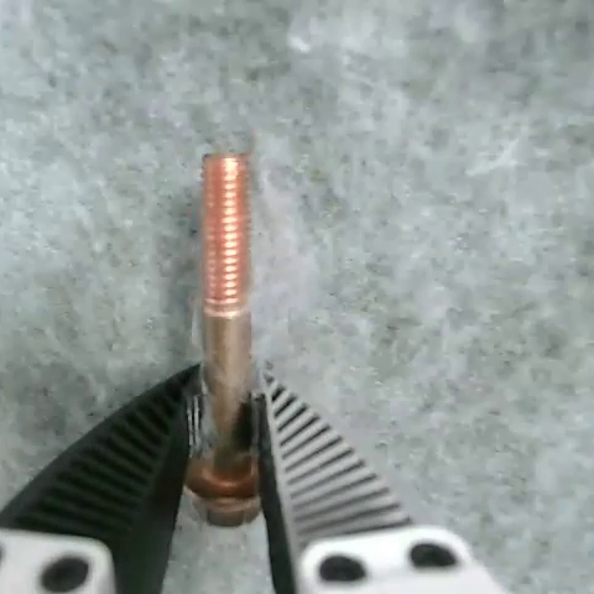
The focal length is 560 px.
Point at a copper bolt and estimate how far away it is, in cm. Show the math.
Position in the image: (222, 479)
Opposite edges: (211, 155), (224, 525)
Size in pixels = sqrt((224 - 211)**2 + (525 - 155)**2) = 370 px
True size ~ 7.8 cm
Distance = focal length * true size / size in pixels = 560 * 7.8 / 370 = 11.8 cm
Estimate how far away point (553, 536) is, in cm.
16.0
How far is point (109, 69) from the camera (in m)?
0.129
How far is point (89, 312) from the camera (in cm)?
15.6
